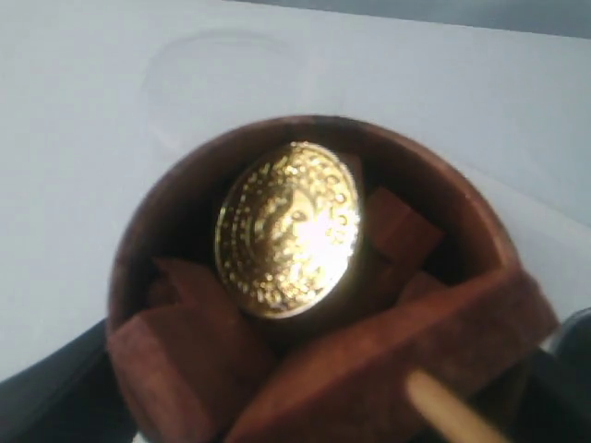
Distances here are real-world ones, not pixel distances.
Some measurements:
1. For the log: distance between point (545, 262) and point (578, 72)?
~37.3 cm
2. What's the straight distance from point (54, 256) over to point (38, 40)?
~27.0 cm
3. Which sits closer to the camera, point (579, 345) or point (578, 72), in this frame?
point (579, 345)
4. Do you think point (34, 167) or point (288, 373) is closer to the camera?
point (288, 373)
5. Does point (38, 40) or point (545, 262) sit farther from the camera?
point (38, 40)
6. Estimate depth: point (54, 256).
~30.9 cm
